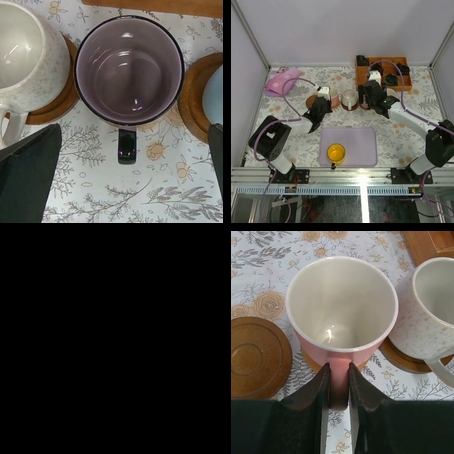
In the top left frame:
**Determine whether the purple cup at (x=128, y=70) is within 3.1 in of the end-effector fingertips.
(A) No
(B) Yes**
A

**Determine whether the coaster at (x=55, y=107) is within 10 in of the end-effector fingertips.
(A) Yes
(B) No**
A

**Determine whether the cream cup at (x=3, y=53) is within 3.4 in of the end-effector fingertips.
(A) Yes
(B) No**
B

